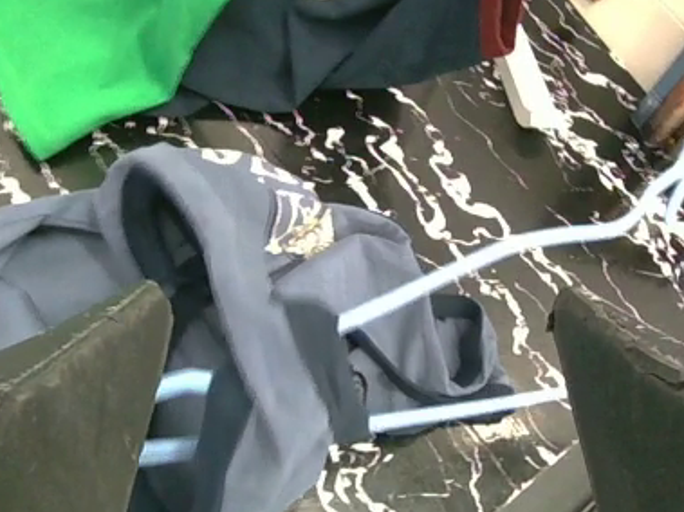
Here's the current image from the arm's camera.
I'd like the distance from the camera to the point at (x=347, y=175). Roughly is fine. Looks like 54 centimetres.
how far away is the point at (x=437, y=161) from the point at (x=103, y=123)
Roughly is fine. approx 26 centimetres
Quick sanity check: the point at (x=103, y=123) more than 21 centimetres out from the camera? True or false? true
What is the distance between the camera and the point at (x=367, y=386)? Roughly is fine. Close to 44 centimetres.
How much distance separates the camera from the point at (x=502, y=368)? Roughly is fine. Estimated at 48 centimetres.
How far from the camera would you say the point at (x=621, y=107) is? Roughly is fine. The camera is 65 centimetres from the point at (x=621, y=107).
